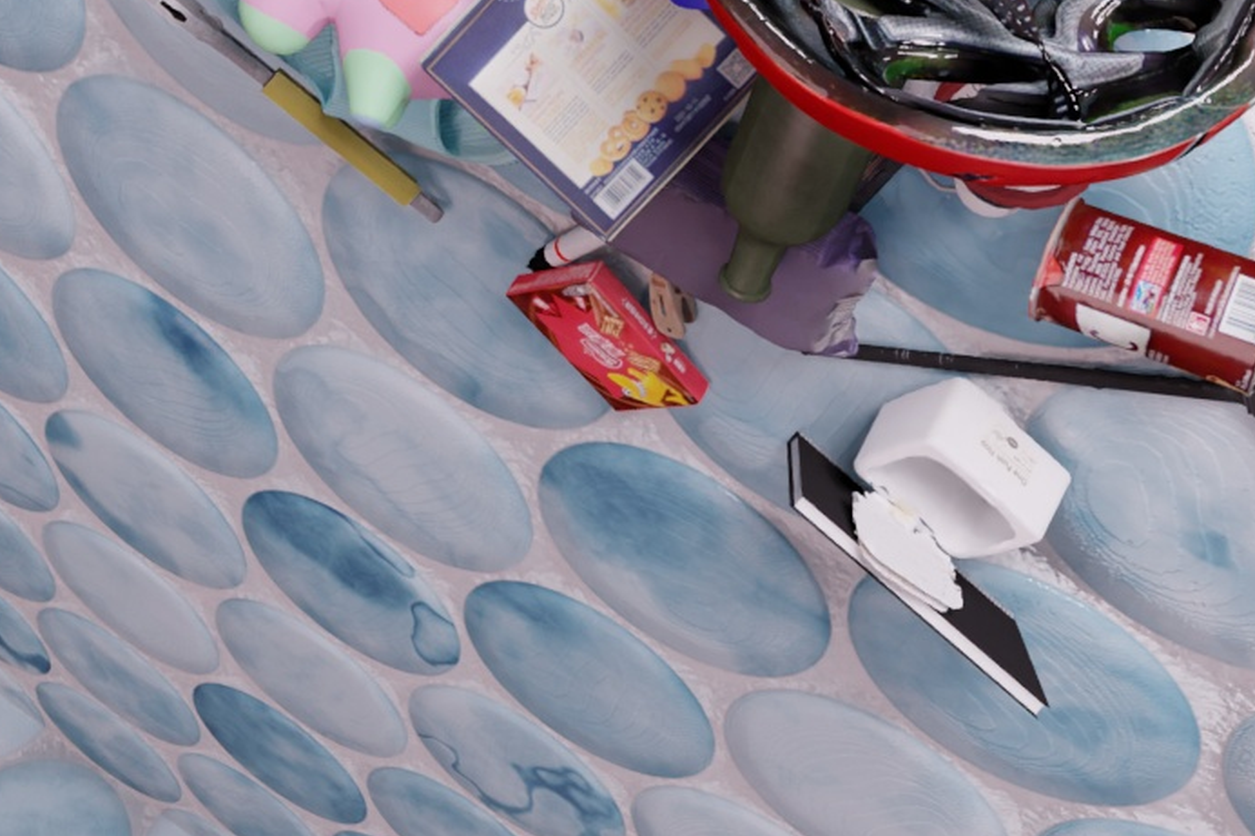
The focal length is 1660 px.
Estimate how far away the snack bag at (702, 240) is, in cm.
99.8
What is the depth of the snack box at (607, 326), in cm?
116.9
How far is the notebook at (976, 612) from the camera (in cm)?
109.7
